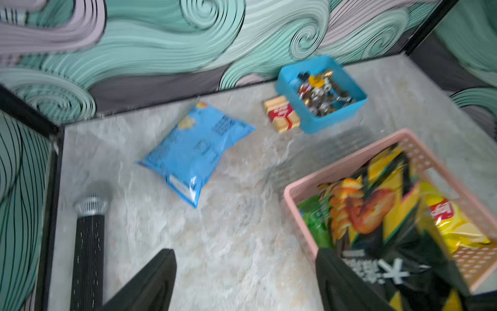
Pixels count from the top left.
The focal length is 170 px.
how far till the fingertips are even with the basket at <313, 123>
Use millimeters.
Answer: Roughly 365 millimetres
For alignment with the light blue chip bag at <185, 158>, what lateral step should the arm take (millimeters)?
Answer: 116 millimetres to the left
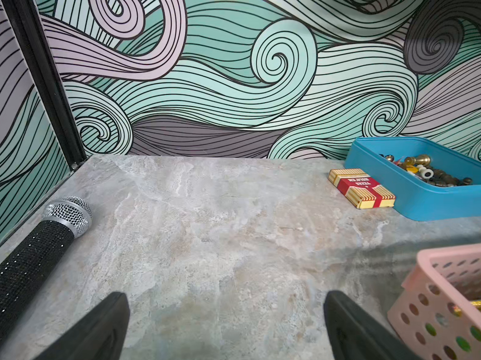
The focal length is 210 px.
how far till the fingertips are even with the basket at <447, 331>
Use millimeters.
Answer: Roughly 27 millimetres
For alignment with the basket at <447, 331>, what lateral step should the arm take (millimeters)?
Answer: 165 millimetres to the right
